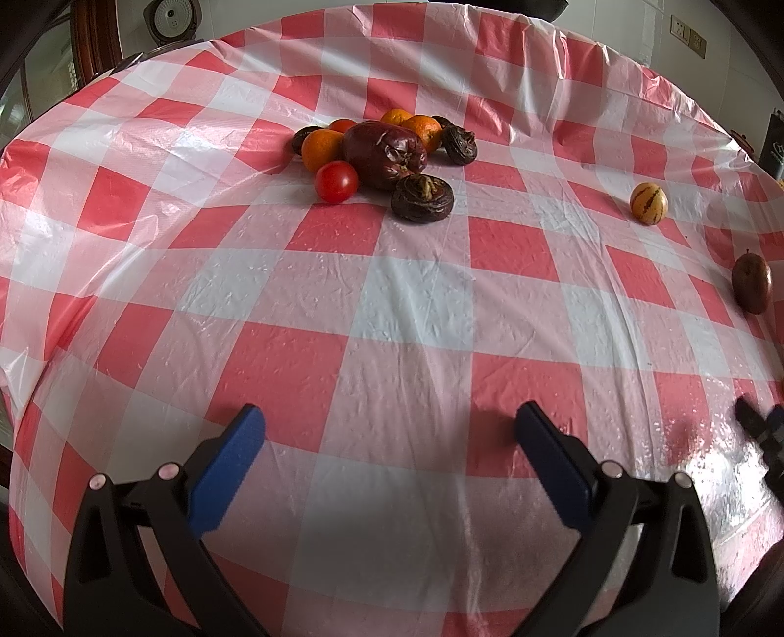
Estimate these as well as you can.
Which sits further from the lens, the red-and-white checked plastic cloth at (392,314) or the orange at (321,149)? The orange
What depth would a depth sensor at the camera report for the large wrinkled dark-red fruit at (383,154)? 18.3 centimetres
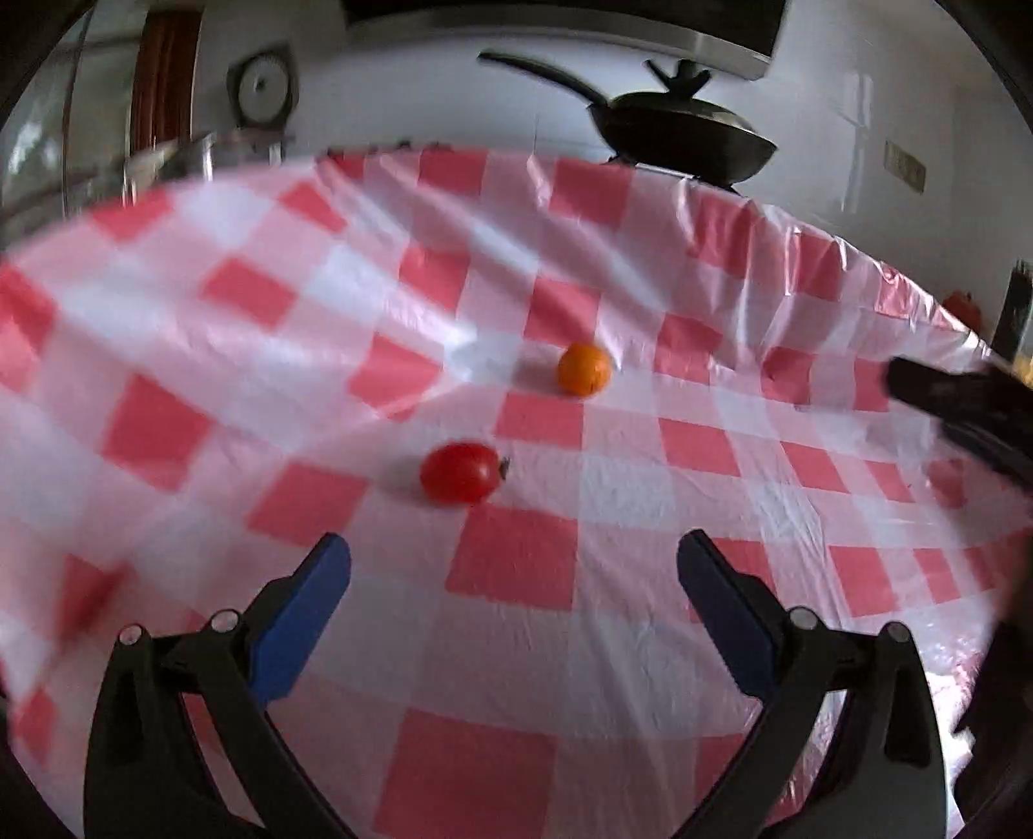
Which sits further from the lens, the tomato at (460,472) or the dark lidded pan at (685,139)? The dark lidded pan
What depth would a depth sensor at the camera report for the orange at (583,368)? 27.7 centimetres
